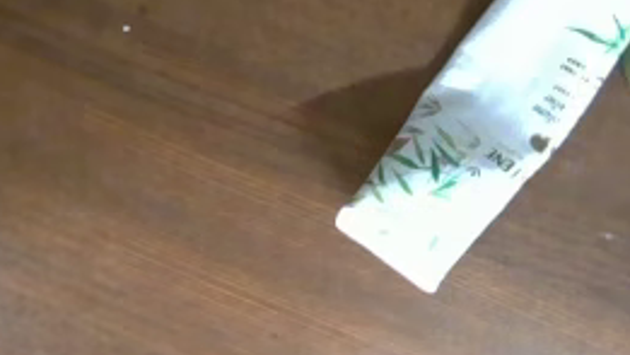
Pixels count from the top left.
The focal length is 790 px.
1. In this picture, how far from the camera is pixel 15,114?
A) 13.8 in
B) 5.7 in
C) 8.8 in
A) 13.8 in
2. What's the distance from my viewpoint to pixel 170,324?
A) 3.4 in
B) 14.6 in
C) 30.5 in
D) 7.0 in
B) 14.6 in
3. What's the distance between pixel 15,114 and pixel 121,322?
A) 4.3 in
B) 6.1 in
A) 4.3 in
